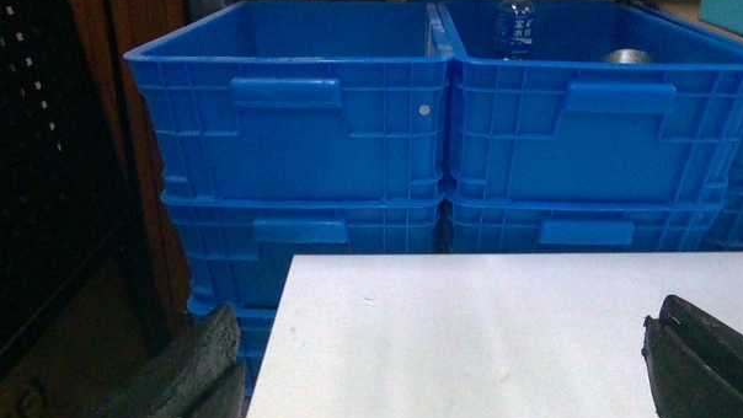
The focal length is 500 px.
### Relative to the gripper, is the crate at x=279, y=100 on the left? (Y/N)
Y

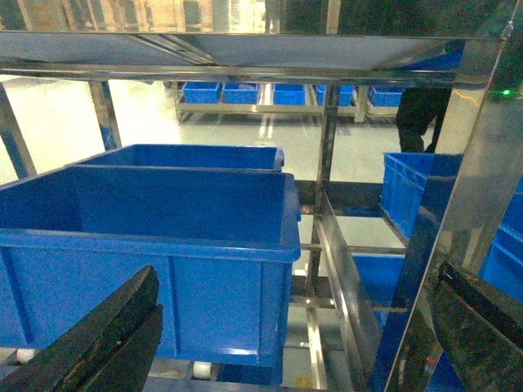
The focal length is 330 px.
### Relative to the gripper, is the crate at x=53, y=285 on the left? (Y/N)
Y

